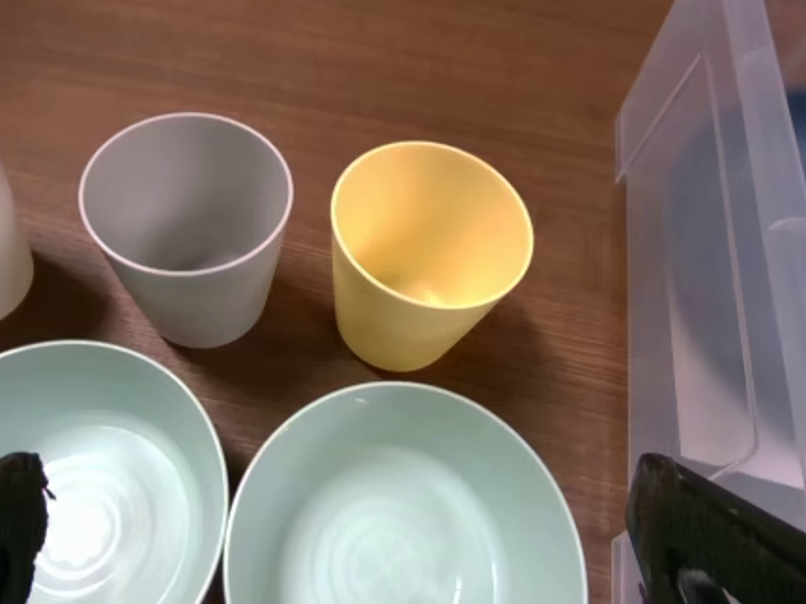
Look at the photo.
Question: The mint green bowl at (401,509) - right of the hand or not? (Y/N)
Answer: Y

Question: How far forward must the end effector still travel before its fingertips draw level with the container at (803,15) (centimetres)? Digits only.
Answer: 28.6

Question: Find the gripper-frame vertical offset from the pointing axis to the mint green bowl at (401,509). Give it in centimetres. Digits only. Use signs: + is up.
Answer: -12.6

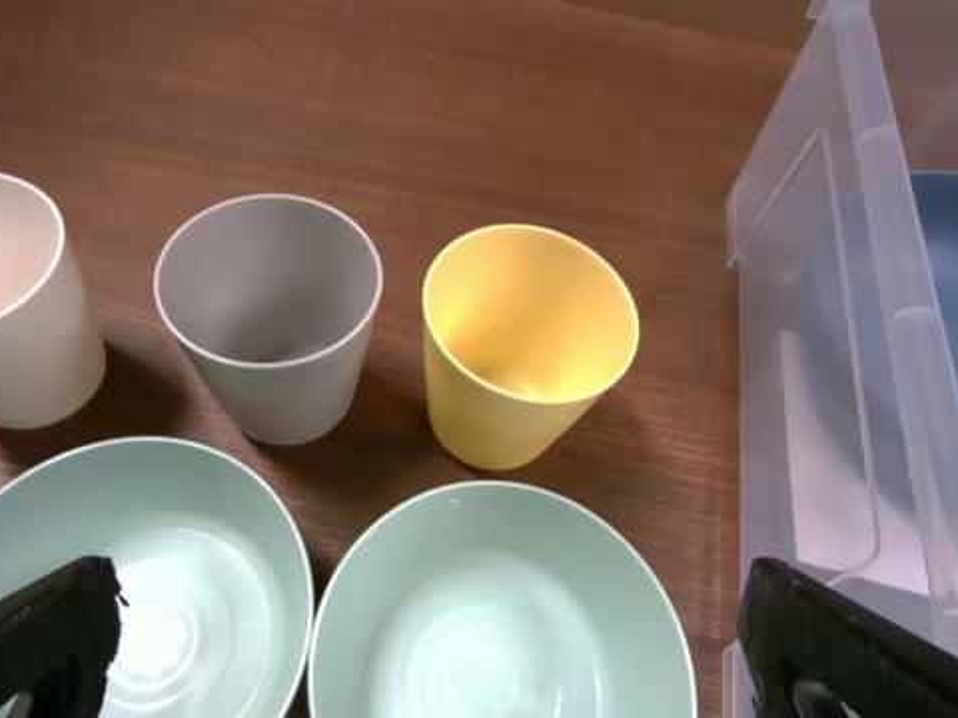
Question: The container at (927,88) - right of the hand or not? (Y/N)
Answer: Y

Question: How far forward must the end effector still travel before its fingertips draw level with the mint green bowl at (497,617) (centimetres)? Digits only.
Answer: 11.0

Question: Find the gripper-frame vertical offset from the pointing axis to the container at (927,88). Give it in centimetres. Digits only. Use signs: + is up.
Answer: +5.3

